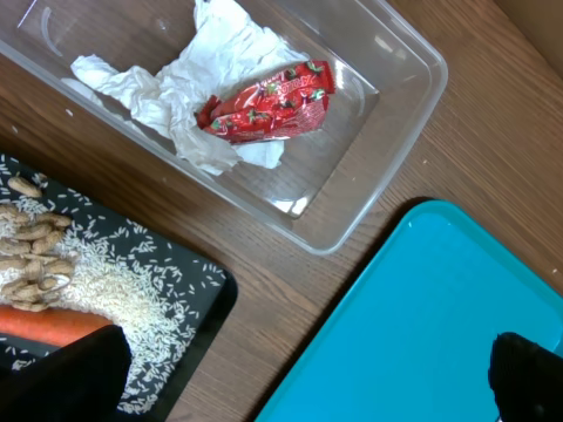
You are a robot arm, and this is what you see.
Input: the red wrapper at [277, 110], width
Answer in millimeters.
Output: 47 mm.
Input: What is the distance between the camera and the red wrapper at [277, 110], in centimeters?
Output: 30.8 cm.
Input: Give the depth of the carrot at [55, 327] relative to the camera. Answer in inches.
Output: 12.6 in.
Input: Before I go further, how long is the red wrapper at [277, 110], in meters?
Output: 0.116 m.
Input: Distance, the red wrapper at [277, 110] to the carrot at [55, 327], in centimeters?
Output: 26.2 cm.
